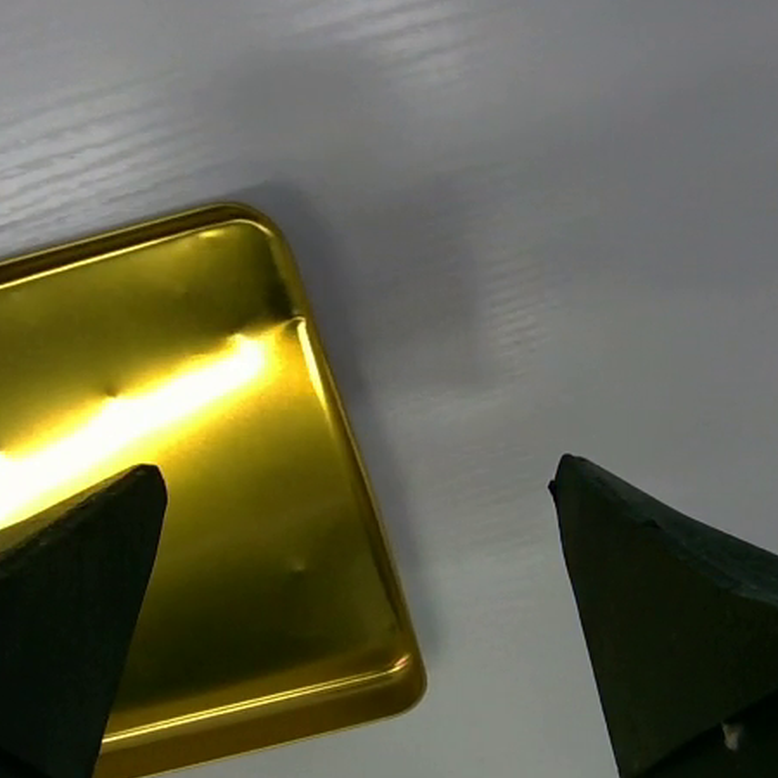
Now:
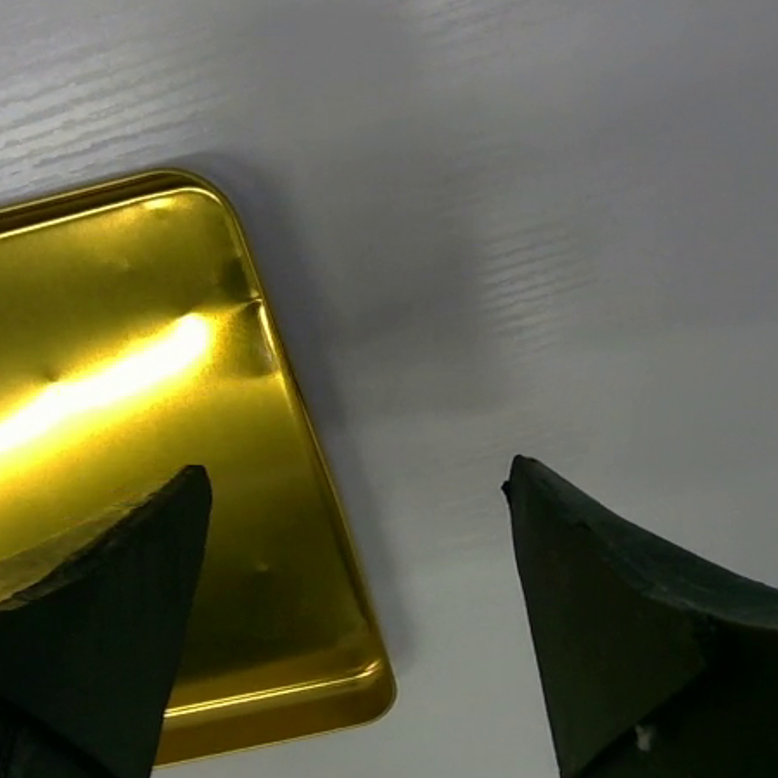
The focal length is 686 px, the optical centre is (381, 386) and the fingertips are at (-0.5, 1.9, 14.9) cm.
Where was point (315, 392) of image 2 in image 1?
[352, 402]
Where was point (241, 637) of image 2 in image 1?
[279, 635]
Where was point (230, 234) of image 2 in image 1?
[276, 259]
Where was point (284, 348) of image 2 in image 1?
[326, 361]
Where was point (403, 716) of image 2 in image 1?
[432, 709]
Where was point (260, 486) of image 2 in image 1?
[300, 489]
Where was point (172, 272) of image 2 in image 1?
[223, 295]
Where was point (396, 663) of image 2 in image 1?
[426, 654]
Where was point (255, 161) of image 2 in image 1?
[296, 194]
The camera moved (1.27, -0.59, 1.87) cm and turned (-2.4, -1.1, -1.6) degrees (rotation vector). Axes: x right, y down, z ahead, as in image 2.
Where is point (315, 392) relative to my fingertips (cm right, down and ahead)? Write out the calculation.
Match in image 1: (352, 402)
Lens distortion: small
Without the rotation = (352, 402) rotated by (2.4, 1.1, 1.6) degrees = (365, 373)
Disparity in x = 365 − 315 = 50 px
Pixels from centre = 365 − 381 = -16 px
Depth = (focal length × move right − pixels from centre × move ahead) ÷ disparity = (686 × 1.27 − (-16) × 1.87) ÷ 50 = (871.22 − (-29.92)) ÷ 50 = 901.14 ÷ 50 = 18.0 cm
Right of the camera = (x − centre x) × depth ÷ focal length = (315 − 381) × 18.0 ÷ 686 = -1.7 cm
Down from the camera = (y − centre y) × depth ÷ focal length = (392 − 386) × 18.0 ÷ 686 = 0.2 cm
Offset = (right, down, depth) − fingertips = (-1.7, 0.2, 18.0) − (-0.5, 1.9, 14.9) = (-1.2, -1.7, 3.1) cm
If I closed now, would that point be between the fingertips? no
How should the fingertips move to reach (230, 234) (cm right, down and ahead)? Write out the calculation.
Match in image 1: (276, 259)
Lens distortion: small
Without the rotation = (276, 259) rotated by (2.4, 1.1, 1.6) degrees = (293, 227)
Disparity in x = 293 − 230 = 63 px
Pixels from centre = 293 − 381 = -88 px
Depth = (focal length × move right − pixels from centre × move ahead) ÷ disparity = (686 × 1.27 − (-88) × 1.87) ÷ 63 = (871.22 − (-164.56)) ÷ 63 = 1035.78 ÷ 63 = 16.4 cm
Right of the camera = (x − centre x) × depth ÷ focal length = (230 − 381) × 16.4 ÷ 686 = -3.6 cm
Down from the camera = (y − centre y) × depth ÷ focal length = (234 − 386) × 16.4 ÷ 686 = -3.6 cm
Offset = (right, down, depth) − fingertips = (-3.6, -3.6, 16.4) − (-0.5, 1.9, 14.9) = (-3.1, -5.5, 1.5) cm
If I closed now, would that point be between the fingertips? no
